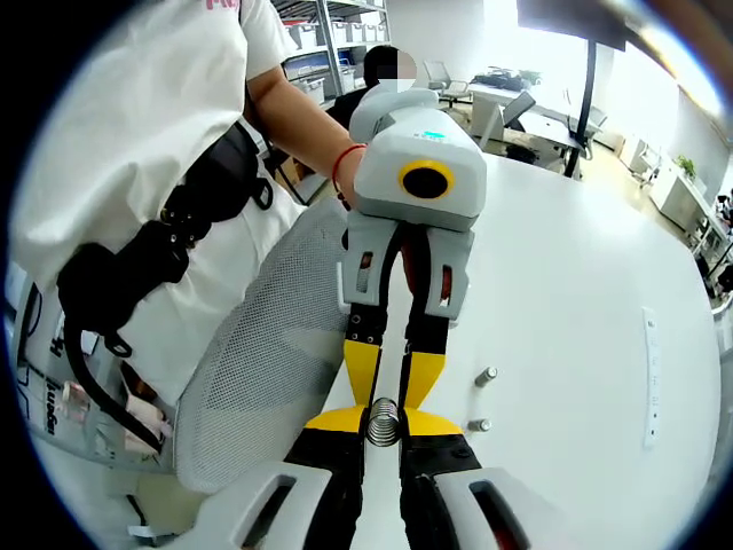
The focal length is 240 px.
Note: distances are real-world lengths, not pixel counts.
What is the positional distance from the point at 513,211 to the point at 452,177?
1.509 ft

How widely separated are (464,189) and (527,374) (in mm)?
297

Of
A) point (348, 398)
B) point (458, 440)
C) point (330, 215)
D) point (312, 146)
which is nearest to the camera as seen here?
point (458, 440)

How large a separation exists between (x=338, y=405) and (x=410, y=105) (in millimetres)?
332

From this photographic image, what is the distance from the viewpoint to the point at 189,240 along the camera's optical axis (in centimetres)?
14.4

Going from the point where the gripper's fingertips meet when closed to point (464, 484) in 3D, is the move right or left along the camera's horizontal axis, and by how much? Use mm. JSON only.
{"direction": "right", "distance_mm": 21}

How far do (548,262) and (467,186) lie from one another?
1.275ft

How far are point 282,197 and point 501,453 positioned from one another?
16.93 inches

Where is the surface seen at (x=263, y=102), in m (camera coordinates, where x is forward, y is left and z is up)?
(0.203, 0.136, 0.231)

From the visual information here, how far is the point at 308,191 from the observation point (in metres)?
1.656

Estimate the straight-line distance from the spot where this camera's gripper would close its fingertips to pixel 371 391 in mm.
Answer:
10

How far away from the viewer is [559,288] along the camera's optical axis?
0.345 m

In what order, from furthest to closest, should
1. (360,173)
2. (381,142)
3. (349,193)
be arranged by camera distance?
1. (349,193)
2. (360,173)
3. (381,142)

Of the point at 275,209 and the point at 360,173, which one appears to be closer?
the point at 360,173

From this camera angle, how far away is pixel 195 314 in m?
0.166

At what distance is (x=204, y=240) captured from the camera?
0.160 meters

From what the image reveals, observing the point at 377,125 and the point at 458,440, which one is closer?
the point at 458,440

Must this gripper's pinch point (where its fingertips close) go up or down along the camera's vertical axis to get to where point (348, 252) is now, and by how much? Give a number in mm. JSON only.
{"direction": "up", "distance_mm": 87}

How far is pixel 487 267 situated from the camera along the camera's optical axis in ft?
1.274

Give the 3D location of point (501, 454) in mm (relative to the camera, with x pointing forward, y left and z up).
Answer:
(235, -162, -209)

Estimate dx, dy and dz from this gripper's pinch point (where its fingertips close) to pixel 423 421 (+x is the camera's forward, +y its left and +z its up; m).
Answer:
(-0.032, -0.016, 0.007)

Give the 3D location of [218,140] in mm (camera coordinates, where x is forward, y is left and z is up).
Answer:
(145, 137, 132)

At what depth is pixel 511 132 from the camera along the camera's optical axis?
2.089 m

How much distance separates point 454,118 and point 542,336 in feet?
11.062

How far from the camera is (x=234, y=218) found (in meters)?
0.188

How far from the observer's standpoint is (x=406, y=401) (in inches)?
5.11

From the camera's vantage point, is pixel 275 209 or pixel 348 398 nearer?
pixel 275 209
